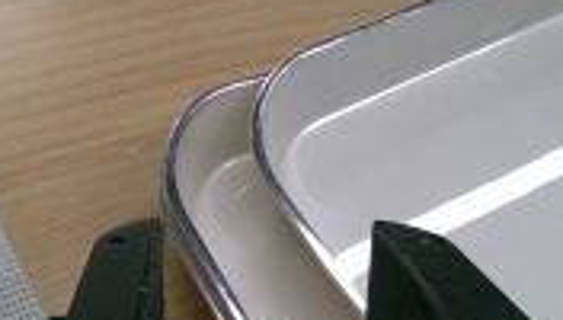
the bottom tray at (235, 200) distance to camera:
166 millimetres
pixel (334, 193) camera depth:
174 millimetres
closest between pixel (295, 148) and pixel (222, 312):
pixel (222, 312)
pixel (491, 219) observed depth:
179 millimetres
pixel (388, 62)-pixel (260, 20) closer to camera:
pixel (388, 62)
true distance pixel (388, 62) to the bottom tray at (235, 200):
57 millimetres
distance from camera to pixel (33, 56):
184 millimetres
